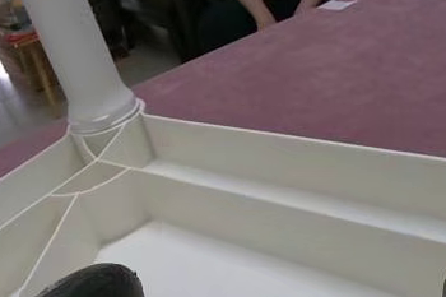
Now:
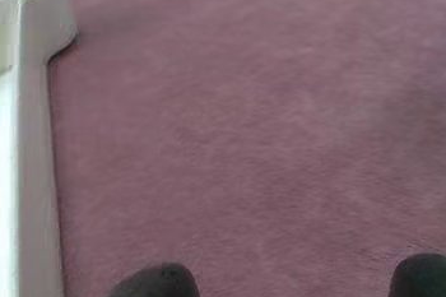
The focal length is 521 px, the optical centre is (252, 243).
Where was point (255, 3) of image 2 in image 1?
out of view
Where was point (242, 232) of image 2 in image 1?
out of view
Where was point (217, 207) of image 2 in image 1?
out of view
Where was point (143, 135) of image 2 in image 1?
hidden
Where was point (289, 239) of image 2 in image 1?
out of view
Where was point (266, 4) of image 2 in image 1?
out of view
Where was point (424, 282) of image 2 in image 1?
on the gripper
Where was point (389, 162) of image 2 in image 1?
out of view
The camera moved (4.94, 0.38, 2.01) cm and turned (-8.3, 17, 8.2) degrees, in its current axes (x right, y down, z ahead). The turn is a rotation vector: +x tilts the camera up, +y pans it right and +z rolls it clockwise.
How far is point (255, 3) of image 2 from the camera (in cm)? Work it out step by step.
Same point in image 1: out of view, so can't triangulate
Estimated depth ≈ 34.0 cm
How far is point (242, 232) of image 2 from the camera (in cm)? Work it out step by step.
Same point in image 1: out of view, so can't triangulate
Estimated depth ≈ 20.6 cm
